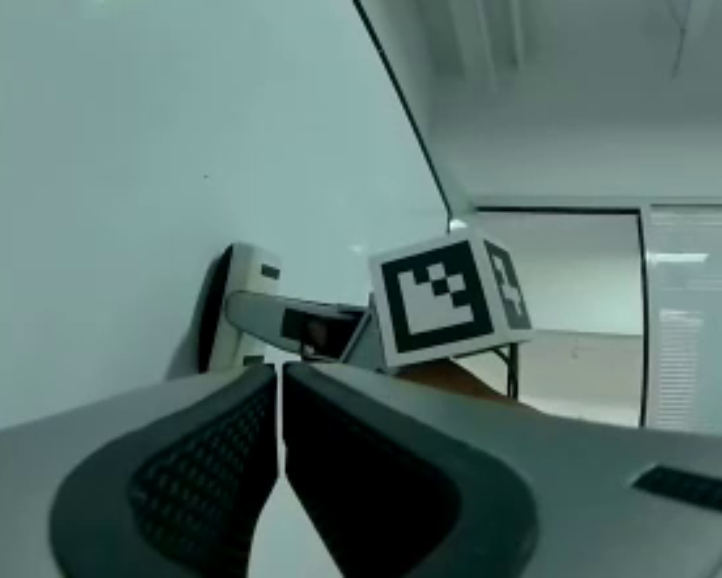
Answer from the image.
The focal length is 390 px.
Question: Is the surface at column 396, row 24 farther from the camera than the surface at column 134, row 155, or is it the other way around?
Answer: The surface at column 396, row 24

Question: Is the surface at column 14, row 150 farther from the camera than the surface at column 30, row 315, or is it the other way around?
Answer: The surface at column 30, row 315

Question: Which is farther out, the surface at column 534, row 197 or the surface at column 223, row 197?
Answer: The surface at column 534, row 197

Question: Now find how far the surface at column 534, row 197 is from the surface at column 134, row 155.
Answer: 243.4 centimetres

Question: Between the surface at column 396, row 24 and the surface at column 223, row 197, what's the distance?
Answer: 209.9 centimetres

